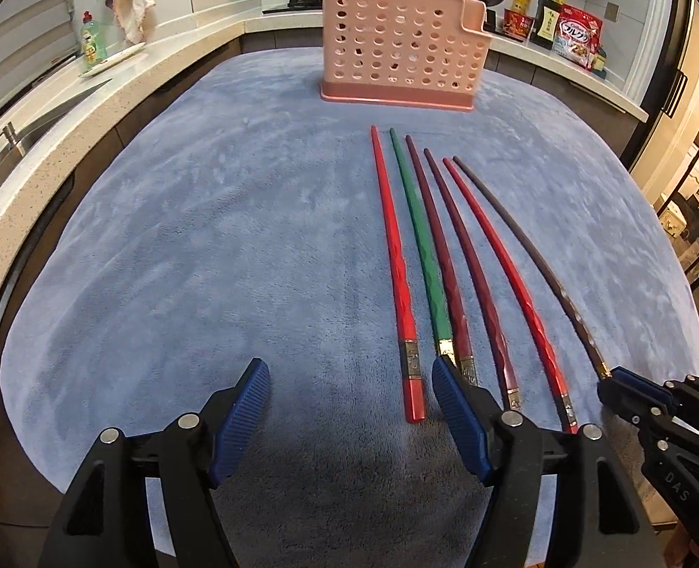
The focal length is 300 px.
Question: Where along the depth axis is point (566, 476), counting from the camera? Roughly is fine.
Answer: About 5 cm

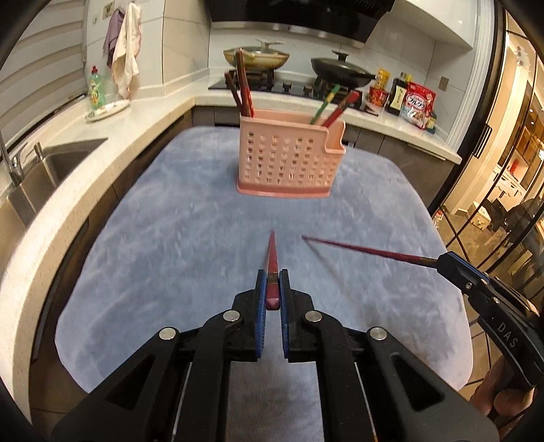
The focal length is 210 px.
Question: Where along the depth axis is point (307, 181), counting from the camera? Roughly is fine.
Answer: About 38 cm

